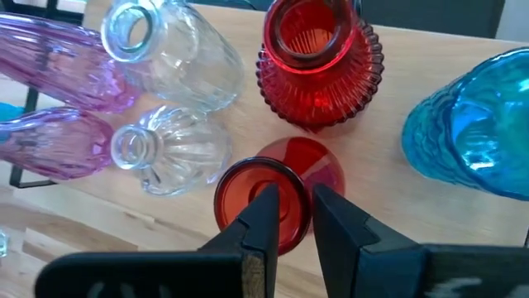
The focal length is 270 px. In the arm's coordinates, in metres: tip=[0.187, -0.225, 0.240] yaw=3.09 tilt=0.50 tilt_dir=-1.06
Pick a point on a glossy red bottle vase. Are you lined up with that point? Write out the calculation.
Glossy red bottle vase: pixel (320, 67)
Going straight down, the gripper lands at: (295, 194)
Gap right in the image ≈ 0.012 m
Gap up in the image ≈ 0.045 m
Image right, in the arm's axes = (cos(yaw), sin(yaw)) = (cos(3.09), sin(3.09)) = (-0.999, 0.052)
Image up, in the arm's axes = (-sin(yaw), cos(yaw)) = (-0.052, -0.999)
Move = gap right · image right + gap up · image up = 0.012 · (-0.999, 0.052) + 0.045 · (-0.052, -0.999) = (-0.014, -0.044) m
Target = tip + move = (0.187, -0.225) + (-0.014, -0.044) = (0.173, -0.269) m
Length of the move = √((-0.014)² + (-0.044)²) = 0.046 m
Lined up (within 0.02 m)? 0.046 ≥ 0.02, so no
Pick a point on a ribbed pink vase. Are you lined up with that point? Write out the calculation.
Ribbed pink vase: pixel (55, 58)
Going straight down, the gripper lands at: (295, 194)
Gap right in the image ≈ -0.177 m
Gap up in the image ≈ 0.087 m
Image right, in the arm's axes = (cos(yaw), sin(yaw)) = (cos(3.09), sin(3.09)) = (-0.999, 0.052)
Image up, in the arm's axes = (-sin(yaw), cos(yaw)) = (-0.052, -0.999)
Move = gap right · image right + gap up · image up = -0.177 · (-0.999, 0.052) + 0.087 · (-0.052, -0.999) = (0.172, -0.096) m
Target = tip + move = (0.187, -0.225) + (0.172, -0.096) = (0.359, -0.321) m
Length of the move = √(0.172² + (-0.096)²) = 0.197 m
Lined up (within 0.02 m)? 0.197 ≥ 0.02, so no
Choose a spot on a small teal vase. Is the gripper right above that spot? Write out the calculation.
Small teal vase: pixel (465, 132)
Going straight down, the gripper lands at: (295, 194)
Gap right in the image ≈ 0.070 m
Gap up in the image ≈ 0.027 m
Image right, in the arm's axes = (cos(yaw), sin(yaw)) = (cos(3.09), sin(3.09)) = (-0.999, 0.052)
Image up, in the arm's axes = (-sin(yaw), cos(yaw)) = (-0.052, -0.999)
Move = gap right · image right + gap up · image up = 0.070 · (-0.999, 0.052) + 0.027 · (-0.052, -0.999) = (-0.071, -0.023) m
Target = tip + move = (0.187, -0.225) + (-0.071, -0.023) = (0.116, -0.248) m
Length of the move = √((-0.071)² + (-0.023)²) = 0.075 m
Lined up (within 0.02 m)? 0.075 ≥ 0.02, so no
